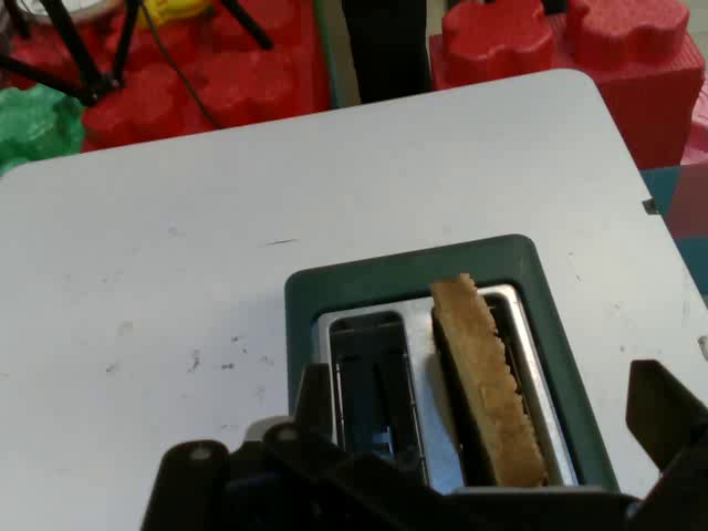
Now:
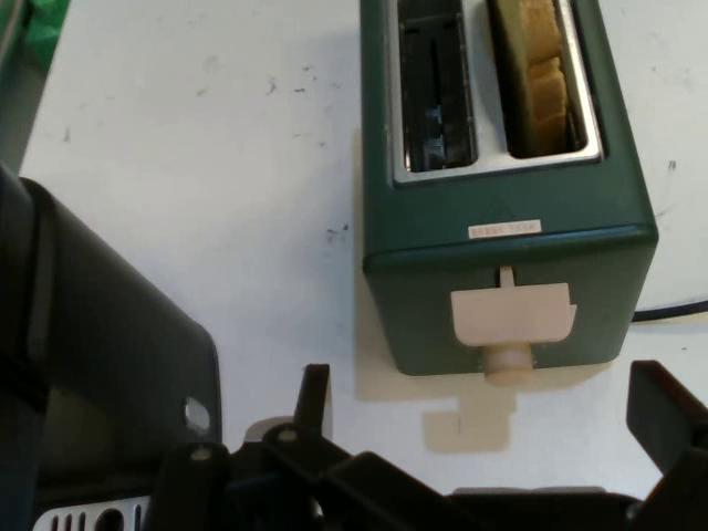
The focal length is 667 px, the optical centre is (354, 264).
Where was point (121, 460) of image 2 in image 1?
out of view
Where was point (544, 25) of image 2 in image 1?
[521, 449]
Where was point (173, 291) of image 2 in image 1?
out of view
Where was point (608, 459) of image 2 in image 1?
out of view
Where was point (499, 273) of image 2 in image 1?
out of view
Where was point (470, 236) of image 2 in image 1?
out of view
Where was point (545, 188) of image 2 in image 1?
out of view
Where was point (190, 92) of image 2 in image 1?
[99, 367]
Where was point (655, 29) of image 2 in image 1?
[614, 298]
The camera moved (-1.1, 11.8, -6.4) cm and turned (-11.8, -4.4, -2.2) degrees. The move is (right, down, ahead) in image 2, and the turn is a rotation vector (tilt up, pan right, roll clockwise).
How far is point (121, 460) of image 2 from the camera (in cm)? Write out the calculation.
Match in image 1: out of view, so can't triangulate
Depth by eye ≈ 33.7 cm
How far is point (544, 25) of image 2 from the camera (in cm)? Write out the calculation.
Match in image 1: (521, 449)
Lens distortion: small
Without the rotation = (521, 449) rotated by (11.8, 4.4, 2.2) degrees = (565, 317)
Disparity in y = 317 - 25 = 292 px
Pixels from centre = 317 - 264 = 53 px
Depth = (focal length × move down - pixels from centre × move ahead) / disparity = (667 × 11.8 - 53 × (-6.4)) / 292 = (7870.6 - (-339.2)) / 292 = 8209.8 / 292 = 28.1 cm
